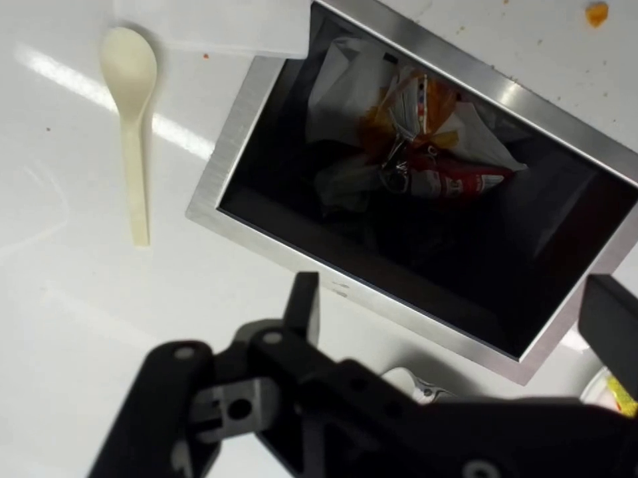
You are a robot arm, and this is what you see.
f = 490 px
<question>Say the depth of the surface at (504, 42).
(A) 29.6 centimetres (B) 55.1 centimetres</question>
<answer>A</answer>
<question>depth from camera for the surface at (16, 338)
(A) 40.5 centimetres (B) 79.0 centimetres</question>
<answer>A</answer>
<question>Estimate the camera's range to the surface at (278, 78).
(A) 46.2 centimetres (B) 31.9 centimetres</question>
<answer>B</answer>
<question>I'm trying to tell which is farther from the camera, the surface at (365, 178) or the surface at (436, 421).
(A) the surface at (436, 421) (B) the surface at (365, 178)</question>
<answer>B</answer>
<question>Compute the depth of the surface at (591, 232) in camera coordinates.
(A) 33.7 centimetres (B) 56.6 centimetres</question>
<answer>A</answer>
<question>distance camera the surface at (595, 235)
(A) 15.8 centimetres (B) 33.3 centimetres</question>
<answer>B</answer>
